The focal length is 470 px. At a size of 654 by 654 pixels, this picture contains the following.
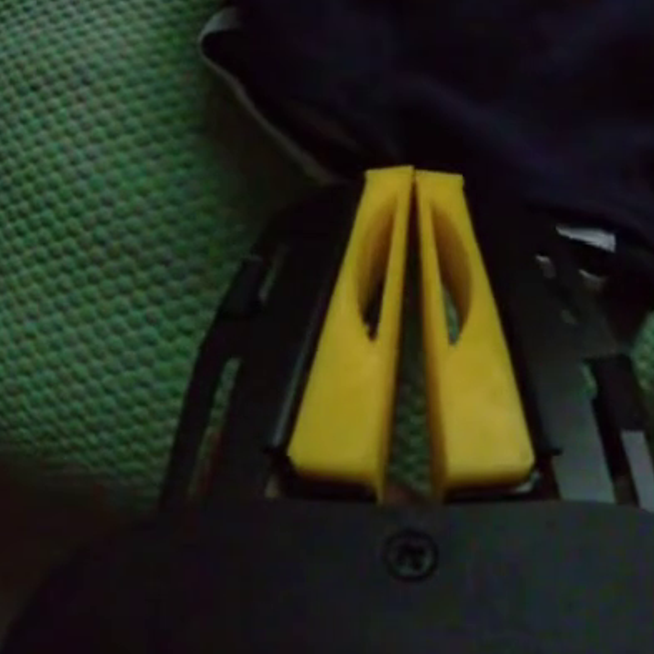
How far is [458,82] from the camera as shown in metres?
0.22

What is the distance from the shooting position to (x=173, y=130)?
230 millimetres

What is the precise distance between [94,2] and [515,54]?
0.857 feet

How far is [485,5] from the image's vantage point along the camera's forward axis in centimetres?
21.1

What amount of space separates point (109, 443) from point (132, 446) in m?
0.01

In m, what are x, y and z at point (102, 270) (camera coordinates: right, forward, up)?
(-0.117, 0.233, 0.024)

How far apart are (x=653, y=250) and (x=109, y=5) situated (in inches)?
14.03

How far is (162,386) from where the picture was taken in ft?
0.77

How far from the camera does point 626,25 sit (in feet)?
0.71

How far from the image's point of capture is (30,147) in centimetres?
22.9

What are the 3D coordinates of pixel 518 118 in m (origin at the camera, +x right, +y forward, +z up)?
(0.104, 0.223, 0.112)

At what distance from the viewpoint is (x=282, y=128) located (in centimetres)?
22.2

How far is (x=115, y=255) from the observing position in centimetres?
23.2

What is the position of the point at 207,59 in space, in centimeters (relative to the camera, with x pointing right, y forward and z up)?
(-7.0, 22.1, 13.8)

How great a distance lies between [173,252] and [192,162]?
0.155 feet

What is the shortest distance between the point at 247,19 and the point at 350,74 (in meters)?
0.06

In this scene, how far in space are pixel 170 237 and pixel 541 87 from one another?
22.1 centimetres

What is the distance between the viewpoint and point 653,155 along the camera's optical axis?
0.728ft
